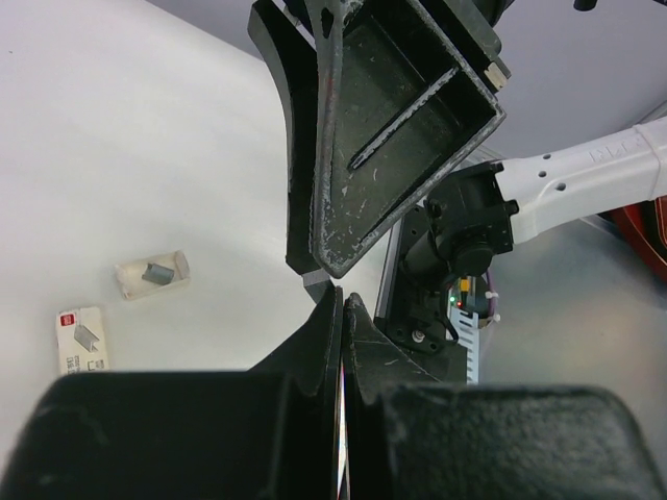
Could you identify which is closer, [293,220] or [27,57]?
[293,220]

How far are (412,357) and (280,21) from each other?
0.337 meters

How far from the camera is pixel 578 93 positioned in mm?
604

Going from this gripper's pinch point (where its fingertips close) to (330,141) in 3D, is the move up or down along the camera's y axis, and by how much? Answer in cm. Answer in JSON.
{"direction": "up", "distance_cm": 5.5}

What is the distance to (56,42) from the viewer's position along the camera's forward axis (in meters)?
0.454

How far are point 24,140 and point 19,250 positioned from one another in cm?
12.1

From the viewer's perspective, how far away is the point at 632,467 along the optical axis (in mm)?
29

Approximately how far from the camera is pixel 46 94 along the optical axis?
413 millimetres

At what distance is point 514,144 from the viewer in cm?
69.0

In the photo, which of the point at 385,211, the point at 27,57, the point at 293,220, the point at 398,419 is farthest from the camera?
the point at 27,57

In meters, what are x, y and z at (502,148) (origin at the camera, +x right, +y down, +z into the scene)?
(0.283, -0.177, 0.699)

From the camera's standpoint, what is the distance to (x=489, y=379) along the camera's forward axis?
1.468 feet

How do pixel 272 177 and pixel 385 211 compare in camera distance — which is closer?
pixel 385 211

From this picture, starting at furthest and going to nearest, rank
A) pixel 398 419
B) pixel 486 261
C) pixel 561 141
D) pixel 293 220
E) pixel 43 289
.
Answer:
pixel 561 141 > pixel 486 261 > pixel 43 289 > pixel 293 220 > pixel 398 419

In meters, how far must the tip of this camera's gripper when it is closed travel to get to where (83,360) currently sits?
0.241

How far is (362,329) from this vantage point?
10.4 cm

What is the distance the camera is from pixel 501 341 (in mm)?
484

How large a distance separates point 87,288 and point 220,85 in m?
0.313

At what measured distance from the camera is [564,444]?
0.030 metres

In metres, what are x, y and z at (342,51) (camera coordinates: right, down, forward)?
(0.001, -0.063, 0.129)

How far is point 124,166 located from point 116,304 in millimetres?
151

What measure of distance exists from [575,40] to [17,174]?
2.206 feet

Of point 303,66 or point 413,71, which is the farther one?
point 303,66

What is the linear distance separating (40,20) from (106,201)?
0.263 metres

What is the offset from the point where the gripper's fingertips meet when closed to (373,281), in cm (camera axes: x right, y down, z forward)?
(3.8, 1.6, 30.7)

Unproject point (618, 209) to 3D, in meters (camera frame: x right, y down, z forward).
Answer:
(0.481, -0.070, 0.692)

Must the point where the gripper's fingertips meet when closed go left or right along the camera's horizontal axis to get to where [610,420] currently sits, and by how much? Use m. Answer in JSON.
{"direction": "right", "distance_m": 0.020}
